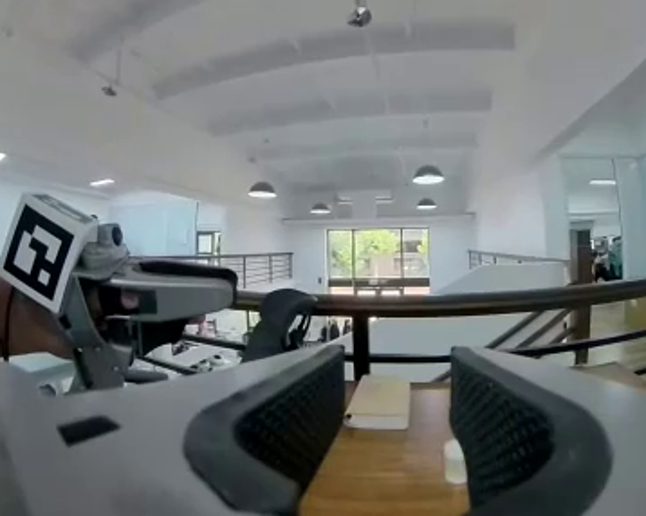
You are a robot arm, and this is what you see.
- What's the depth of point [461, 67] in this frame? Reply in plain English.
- Relative to the camera, point [461, 67] sits at a depth of 2.86 metres.
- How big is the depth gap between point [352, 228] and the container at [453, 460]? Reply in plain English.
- From the viewpoint, point [352, 228] is farther than the container at [453, 460] by approximately 5.50 metres.
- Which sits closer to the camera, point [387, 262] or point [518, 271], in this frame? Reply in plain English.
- Between point [387, 262] and point [518, 271], the one closer to the camera is point [518, 271].
